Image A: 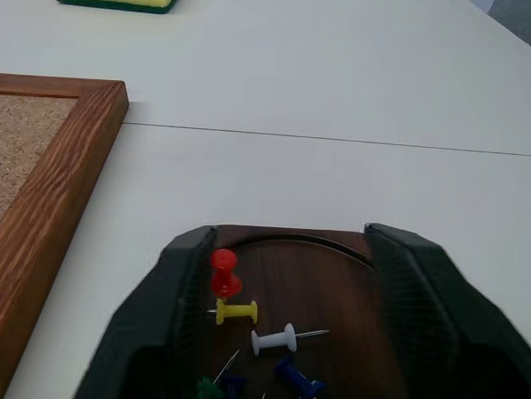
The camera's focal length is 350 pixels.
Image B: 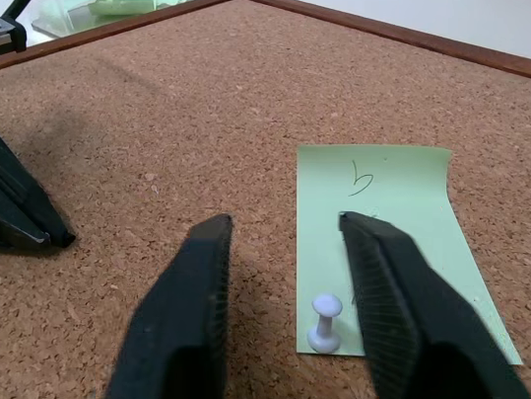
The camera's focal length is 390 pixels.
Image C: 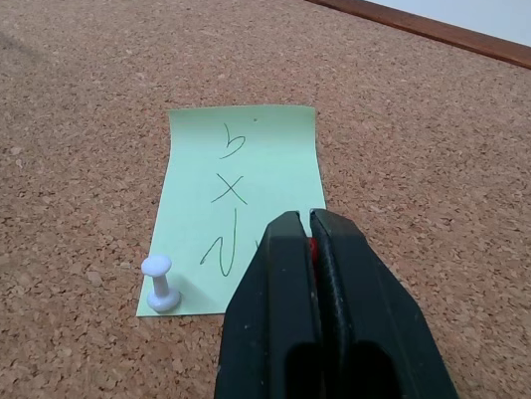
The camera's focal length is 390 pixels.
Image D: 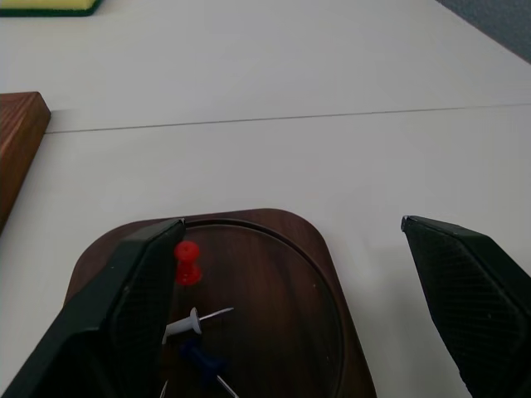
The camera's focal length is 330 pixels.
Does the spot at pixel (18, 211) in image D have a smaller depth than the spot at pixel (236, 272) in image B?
Nope.
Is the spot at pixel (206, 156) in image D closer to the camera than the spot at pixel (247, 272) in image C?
Nope.
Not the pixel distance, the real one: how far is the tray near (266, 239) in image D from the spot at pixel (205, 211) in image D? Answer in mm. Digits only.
37
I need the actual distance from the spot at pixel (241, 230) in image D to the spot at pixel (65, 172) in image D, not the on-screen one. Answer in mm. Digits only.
103
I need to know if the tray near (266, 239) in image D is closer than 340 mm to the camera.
Yep.
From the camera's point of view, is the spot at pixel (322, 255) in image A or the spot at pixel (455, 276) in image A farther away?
spot at pixel (322, 255) in image A
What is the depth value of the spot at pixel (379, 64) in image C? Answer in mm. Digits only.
177
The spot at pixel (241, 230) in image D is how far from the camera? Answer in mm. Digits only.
139
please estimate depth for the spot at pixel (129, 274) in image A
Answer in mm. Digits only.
133
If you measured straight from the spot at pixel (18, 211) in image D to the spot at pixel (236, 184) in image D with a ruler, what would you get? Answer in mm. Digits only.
104
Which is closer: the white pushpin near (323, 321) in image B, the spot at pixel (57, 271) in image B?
white pushpin near (323, 321) in image B
